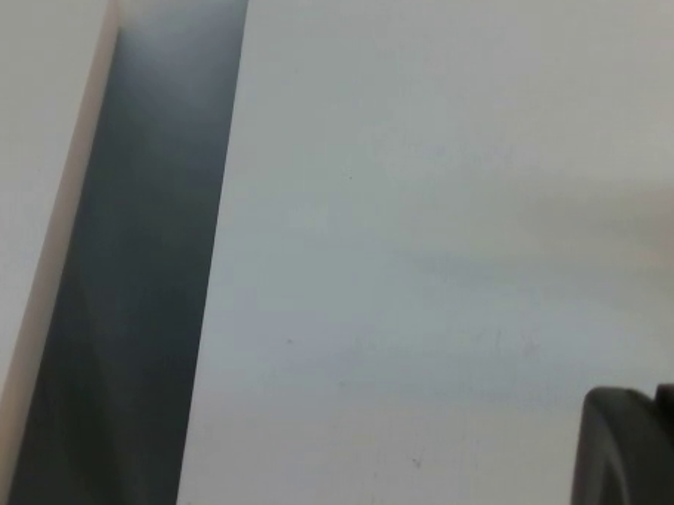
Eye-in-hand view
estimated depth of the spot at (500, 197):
0.410 meters
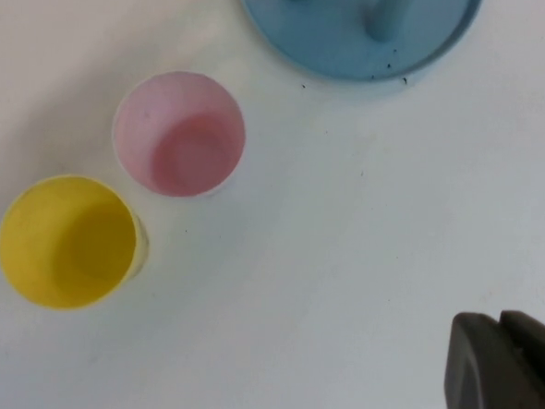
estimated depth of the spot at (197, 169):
0.413 meters
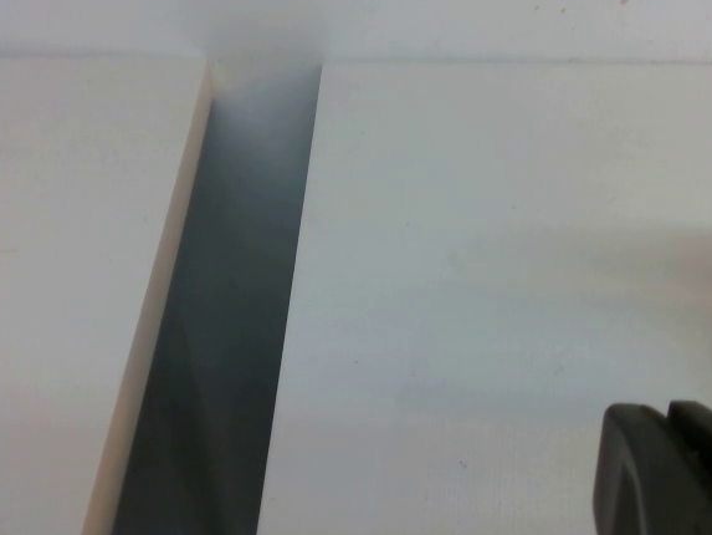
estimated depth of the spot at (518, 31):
0.559 meters
